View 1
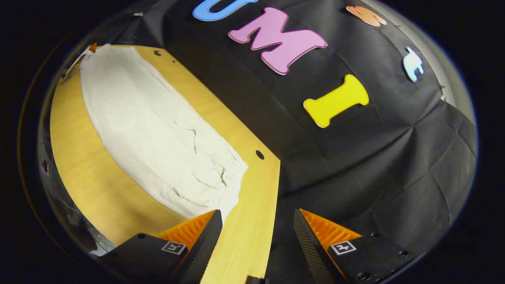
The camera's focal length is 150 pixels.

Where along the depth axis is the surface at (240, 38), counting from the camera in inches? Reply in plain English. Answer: Approximately 21.2 inches.
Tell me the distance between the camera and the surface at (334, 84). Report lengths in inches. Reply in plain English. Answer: It's 22.4 inches away.
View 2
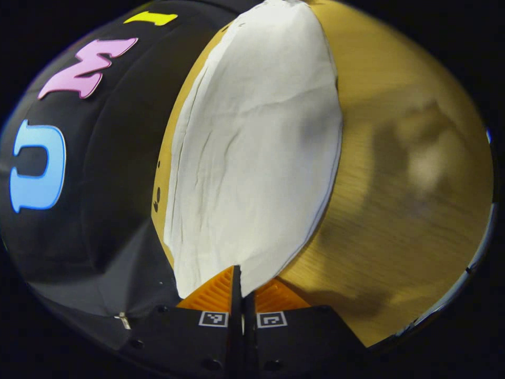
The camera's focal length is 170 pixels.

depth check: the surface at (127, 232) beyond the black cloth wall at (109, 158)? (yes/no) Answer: Yes
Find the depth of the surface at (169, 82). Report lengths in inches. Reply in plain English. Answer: About 16.9 inches.
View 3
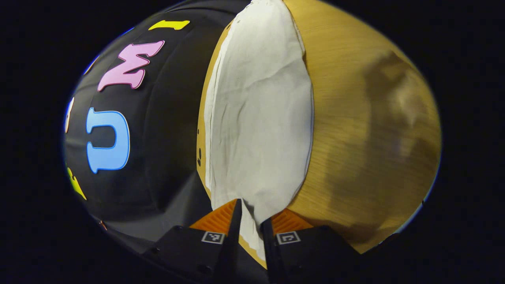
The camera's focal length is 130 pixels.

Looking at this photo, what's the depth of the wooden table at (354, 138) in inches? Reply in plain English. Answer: Somewhere near 2.5 inches.
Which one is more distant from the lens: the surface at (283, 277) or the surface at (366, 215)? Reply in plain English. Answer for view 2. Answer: The surface at (283, 277), I'd say.
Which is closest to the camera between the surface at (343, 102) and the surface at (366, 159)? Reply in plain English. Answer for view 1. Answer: Pretty sure it's the surface at (343, 102).
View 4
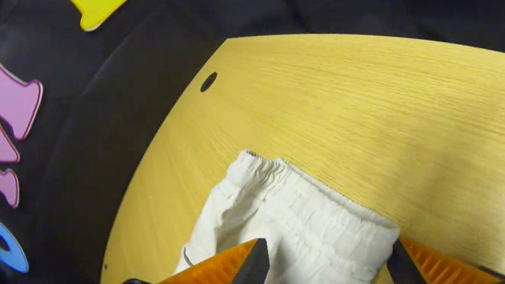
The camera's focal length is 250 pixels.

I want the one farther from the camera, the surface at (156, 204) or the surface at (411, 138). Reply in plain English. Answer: The farther one is the surface at (156, 204).
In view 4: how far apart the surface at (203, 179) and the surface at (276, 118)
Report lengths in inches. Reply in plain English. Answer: About 5.8 inches apart.
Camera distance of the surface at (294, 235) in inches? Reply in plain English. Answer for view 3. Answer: The surface at (294, 235) sits about 2.4 inches away.
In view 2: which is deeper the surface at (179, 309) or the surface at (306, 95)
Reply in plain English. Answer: The surface at (306, 95) is farther.
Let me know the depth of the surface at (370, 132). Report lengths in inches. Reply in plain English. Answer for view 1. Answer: Roughly 24.6 inches from the viewpoint.
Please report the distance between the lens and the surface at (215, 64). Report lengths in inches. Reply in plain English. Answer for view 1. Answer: I'd say 25.4 inches.
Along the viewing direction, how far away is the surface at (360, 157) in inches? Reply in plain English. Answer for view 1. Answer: 28.4 inches.
